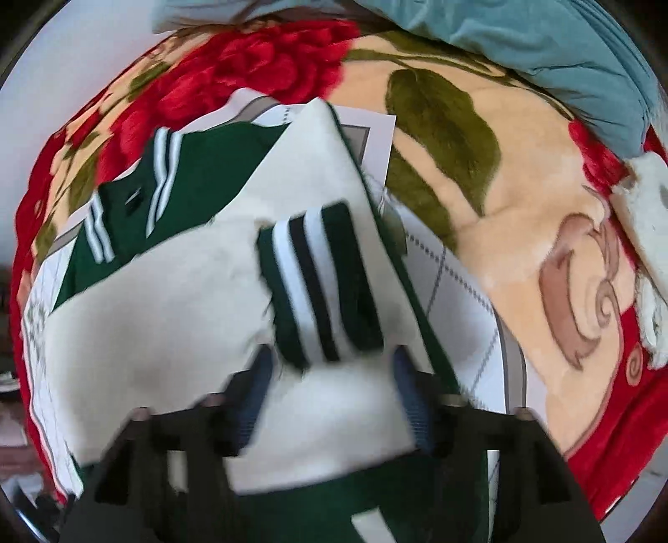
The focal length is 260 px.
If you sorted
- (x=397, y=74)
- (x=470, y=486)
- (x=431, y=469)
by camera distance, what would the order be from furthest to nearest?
(x=397, y=74) > (x=431, y=469) > (x=470, y=486)

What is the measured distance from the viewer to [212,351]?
15.6 centimetres

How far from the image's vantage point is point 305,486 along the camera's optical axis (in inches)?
5.04

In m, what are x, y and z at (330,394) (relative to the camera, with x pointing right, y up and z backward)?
(-0.001, -0.064, -0.142)

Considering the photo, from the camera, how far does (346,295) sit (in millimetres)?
143

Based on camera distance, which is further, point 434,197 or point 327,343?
point 434,197

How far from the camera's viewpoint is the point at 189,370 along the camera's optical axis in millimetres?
154

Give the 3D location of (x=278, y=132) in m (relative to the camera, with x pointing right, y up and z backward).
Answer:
(-0.047, 0.130, -0.192)

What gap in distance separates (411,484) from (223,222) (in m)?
0.217

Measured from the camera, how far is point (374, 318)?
141mm

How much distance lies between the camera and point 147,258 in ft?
0.585

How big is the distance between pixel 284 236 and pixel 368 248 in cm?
5.0

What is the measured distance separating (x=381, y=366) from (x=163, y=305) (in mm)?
163

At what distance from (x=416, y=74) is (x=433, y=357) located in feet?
1.022

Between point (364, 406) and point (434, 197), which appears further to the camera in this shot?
point (434, 197)

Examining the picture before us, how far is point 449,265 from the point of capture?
6.40 inches

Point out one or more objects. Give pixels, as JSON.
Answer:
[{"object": "red floral plush blanket", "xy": [522, 216]}]

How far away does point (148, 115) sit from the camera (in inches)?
9.83
